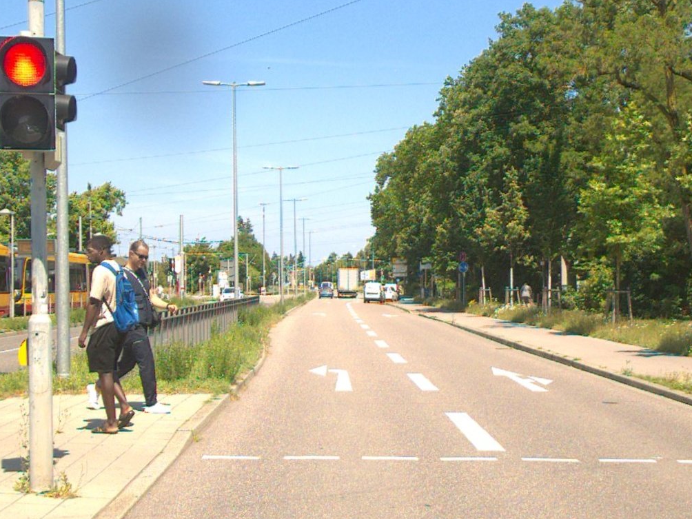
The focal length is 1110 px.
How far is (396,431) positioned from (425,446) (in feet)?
3.58

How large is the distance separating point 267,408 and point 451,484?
5.59 meters

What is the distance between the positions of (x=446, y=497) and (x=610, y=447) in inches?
114

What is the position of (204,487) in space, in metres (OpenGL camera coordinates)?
(-1.06, -1.63, -8.31)

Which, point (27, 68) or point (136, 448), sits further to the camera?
point (136, 448)

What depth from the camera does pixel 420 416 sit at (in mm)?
12748

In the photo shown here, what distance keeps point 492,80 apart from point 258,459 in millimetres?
54296

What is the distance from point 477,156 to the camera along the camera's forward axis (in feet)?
197

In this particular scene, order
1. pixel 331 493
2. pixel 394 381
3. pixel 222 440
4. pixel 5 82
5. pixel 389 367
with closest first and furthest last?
1. pixel 5 82
2. pixel 331 493
3. pixel 222 440
4. pixel 394 381
5. pixel 389 367

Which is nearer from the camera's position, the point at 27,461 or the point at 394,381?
the point at 27,461

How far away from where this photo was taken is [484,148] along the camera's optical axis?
196ft

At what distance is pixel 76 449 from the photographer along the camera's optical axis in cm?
969

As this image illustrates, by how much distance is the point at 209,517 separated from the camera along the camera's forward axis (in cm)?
738

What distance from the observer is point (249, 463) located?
9.38m

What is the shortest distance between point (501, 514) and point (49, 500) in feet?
9.90

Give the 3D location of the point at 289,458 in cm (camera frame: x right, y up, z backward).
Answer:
(-50, -166, -972)

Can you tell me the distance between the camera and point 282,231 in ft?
234

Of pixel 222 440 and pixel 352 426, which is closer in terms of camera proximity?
pixel 222 440

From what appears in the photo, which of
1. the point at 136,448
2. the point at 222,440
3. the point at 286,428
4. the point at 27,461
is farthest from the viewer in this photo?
the point at 286,428

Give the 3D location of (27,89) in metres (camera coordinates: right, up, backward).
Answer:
(-2.13, 1.09, -7.51)

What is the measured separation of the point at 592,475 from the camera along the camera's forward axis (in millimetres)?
8951

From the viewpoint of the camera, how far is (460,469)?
9.19m

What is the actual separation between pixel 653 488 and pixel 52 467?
442 centimetres
